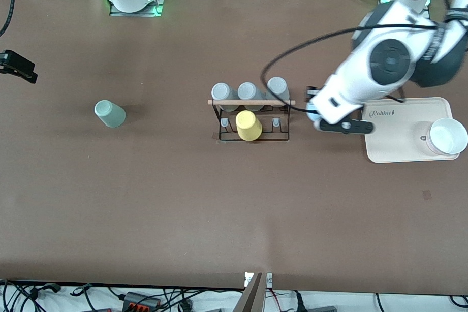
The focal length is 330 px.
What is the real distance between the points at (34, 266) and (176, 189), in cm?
46.1
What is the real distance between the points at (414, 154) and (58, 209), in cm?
114.7
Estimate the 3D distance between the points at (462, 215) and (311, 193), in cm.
47.0
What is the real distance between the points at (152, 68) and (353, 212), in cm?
84.8
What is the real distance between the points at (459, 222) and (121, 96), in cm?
118.3
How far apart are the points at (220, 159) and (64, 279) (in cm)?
56.9
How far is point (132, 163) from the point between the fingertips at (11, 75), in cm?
46.1
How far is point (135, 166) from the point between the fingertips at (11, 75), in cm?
46.6
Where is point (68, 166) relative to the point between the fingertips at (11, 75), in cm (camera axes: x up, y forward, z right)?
-23.2, 38.9, -11.3
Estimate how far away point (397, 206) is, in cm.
103.7
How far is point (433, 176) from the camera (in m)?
1.069
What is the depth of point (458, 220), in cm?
102.1
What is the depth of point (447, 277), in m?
0.971
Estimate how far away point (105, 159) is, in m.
1.086
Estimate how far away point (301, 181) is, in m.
1.065
